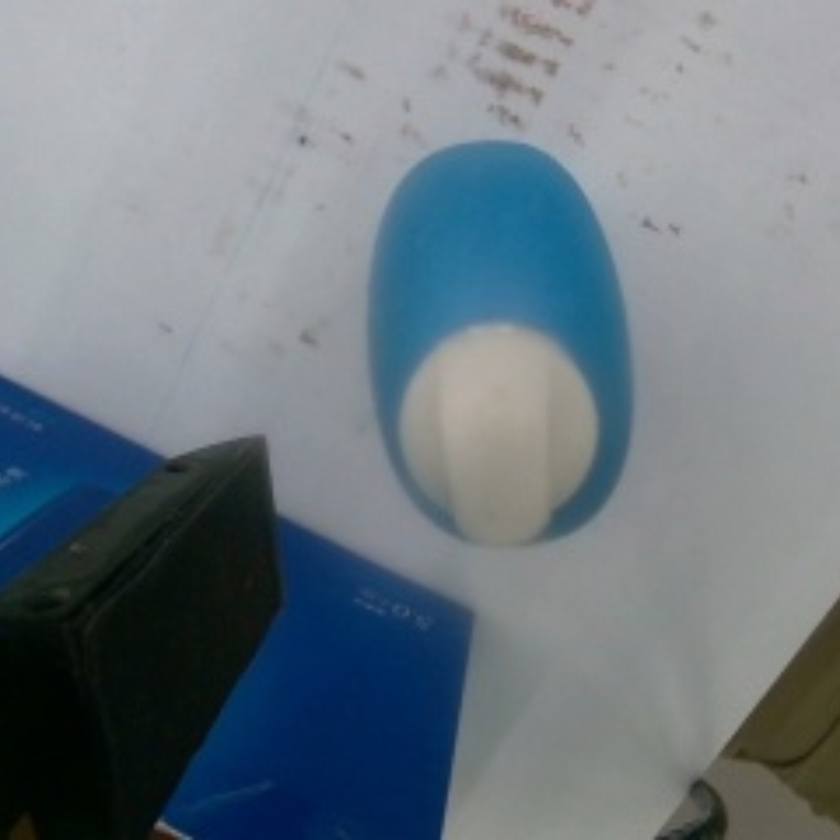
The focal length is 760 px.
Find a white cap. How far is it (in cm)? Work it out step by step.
Location: (498, 421)
Endpoints: (432, 498), (569, 361)
Span in pixels = √((569 − 432)² + (498 − 361)²) = 194 px
True span ≈ 3.1 cm
Depth = focal length × true span ÷ span in pixels = 760 × 3.1 ÷ 194 = 12.1 cm
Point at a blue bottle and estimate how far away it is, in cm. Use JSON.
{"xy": [498, 337], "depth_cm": 12.5}
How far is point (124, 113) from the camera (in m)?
0.290
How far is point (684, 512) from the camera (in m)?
0.335
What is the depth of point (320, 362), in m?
0.315
